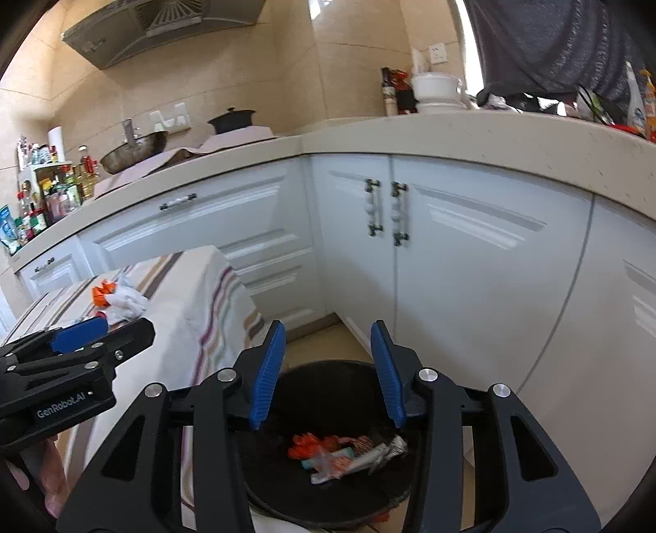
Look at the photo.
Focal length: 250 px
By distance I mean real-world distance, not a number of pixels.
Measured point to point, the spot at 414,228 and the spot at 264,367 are 390 mm apart.
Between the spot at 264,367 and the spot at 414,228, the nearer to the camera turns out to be the spot at 264,367.
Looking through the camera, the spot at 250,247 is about 781 mm away.
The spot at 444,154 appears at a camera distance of 276 mm.
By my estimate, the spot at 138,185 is 535 mm from the camera.
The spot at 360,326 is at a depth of 810 mm.
